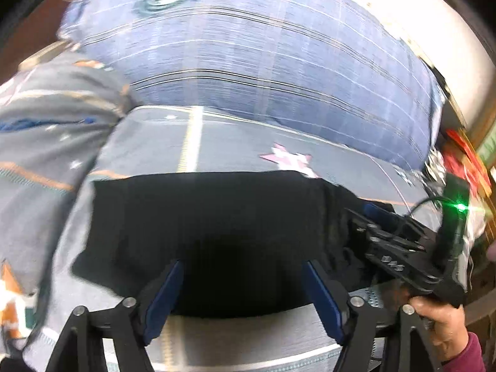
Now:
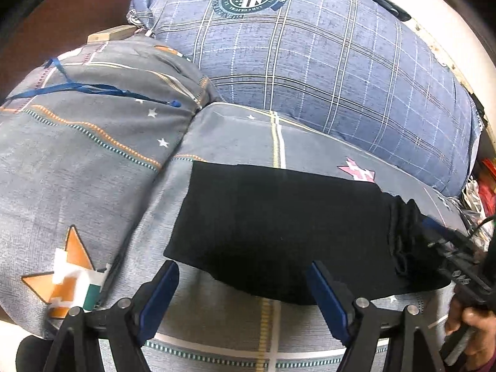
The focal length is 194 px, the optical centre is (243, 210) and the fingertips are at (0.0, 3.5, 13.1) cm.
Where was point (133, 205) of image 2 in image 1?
[49, 232]
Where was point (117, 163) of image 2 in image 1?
[33, 195]
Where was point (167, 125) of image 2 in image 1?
[81, 144]
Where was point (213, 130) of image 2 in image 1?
[129, 139]
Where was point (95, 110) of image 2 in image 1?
[13, 147]
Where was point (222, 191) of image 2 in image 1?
[121, 207]
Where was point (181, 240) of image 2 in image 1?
[93, 259]
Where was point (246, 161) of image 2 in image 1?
[152, 169]
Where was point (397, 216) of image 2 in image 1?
[325, 204]
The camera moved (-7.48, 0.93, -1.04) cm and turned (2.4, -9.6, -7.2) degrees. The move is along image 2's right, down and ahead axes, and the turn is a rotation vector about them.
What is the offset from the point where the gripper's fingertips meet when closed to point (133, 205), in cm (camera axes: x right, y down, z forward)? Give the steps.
In image 1: (49, 232)
Lens distortion: too large to triangulate
Depth by eye ~ 16.3 cm
Right of the camera ~ -10.4 cm
Down from the camera ~ -0.4 cm
Offset = (right, down, depth) - fingertips = (-10.4, -0.4, 16.3) - (0.0, 3.5, 13.1) = (-10.4, -3.9, 3.2) cm
Would the fingertips close on that exact spot? no
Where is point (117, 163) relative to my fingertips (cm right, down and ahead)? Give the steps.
In image 1: (33, 195)
Lens distortion: too large to triangulate
Depth by eye ~ 15.7 cm
Right of the camera ~ -12.3 cm
Down from the camera ~ -4.6 cm
Offset = (right, down, depth) - fingertips = (-12.3, -4.6, 15.7) - (0.0, 3.5, 13.1) = (-12.3, -8.1, 2.6) cm
Would the fingertips close on that exact spot? no
